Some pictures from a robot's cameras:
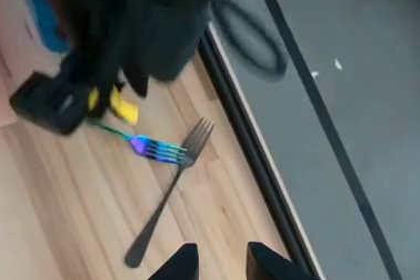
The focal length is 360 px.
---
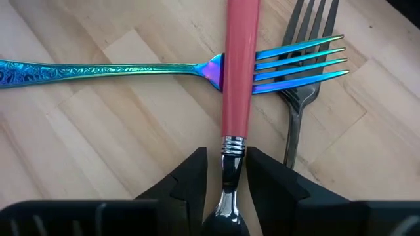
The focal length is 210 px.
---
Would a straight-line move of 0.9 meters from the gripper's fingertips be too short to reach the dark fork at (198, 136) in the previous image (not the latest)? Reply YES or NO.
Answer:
NO
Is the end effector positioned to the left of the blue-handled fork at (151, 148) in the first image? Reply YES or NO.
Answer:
NO
